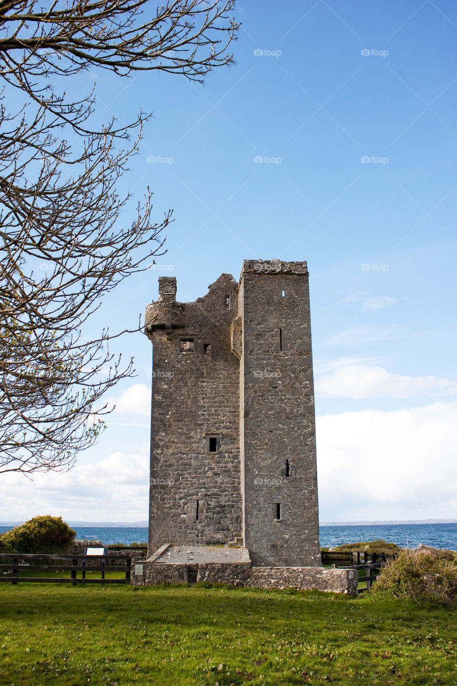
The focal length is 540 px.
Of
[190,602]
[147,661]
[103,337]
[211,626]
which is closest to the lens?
[103,337]

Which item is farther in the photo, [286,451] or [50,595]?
[286,451]

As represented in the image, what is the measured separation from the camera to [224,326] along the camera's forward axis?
21203mm

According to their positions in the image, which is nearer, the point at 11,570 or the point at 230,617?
the point at 230,617

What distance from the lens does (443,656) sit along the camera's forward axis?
8438mm

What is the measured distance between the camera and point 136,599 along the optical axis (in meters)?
12.0

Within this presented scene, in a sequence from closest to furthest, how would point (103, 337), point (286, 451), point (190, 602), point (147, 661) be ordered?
point (103, 337), point (147, 661), point (190, 602), point (286, 451)

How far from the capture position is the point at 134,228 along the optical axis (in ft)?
21.5

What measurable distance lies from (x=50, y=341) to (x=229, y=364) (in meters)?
14.4

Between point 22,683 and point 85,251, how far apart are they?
5554mm

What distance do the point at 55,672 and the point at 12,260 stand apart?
5.58m

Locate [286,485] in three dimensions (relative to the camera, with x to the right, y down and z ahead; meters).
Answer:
(1.89, 4.61, 17.56)

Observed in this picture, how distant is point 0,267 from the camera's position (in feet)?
18.6

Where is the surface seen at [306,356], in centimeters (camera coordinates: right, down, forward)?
(272, 47, 1889)

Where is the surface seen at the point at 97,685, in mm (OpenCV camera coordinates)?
(-1688, 4398, 6992)

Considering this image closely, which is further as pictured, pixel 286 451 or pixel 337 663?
pixel 286 451

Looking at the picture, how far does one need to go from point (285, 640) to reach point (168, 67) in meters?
8.64

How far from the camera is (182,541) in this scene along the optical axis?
1881 cm

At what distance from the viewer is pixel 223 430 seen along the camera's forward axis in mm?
19938

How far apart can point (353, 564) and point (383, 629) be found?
9.04 meters

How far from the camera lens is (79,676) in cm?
725

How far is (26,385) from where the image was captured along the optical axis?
6543mm

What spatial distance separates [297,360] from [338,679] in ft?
39.7
